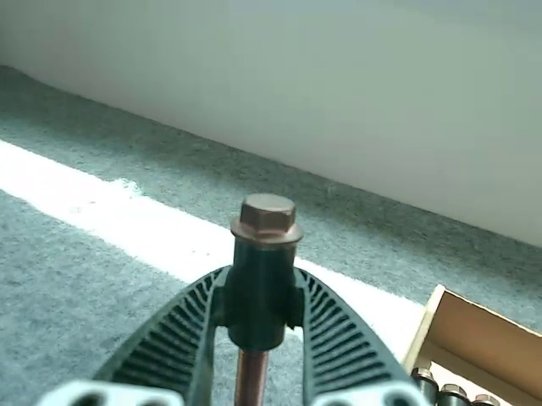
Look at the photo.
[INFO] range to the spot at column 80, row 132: 19.3 inches
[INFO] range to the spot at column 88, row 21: 21.1 inches
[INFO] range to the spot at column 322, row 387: 3.1 inches
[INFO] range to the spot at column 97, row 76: 22.5 inches
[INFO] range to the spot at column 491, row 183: 16.6 inches
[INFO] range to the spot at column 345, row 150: 18.5 inches
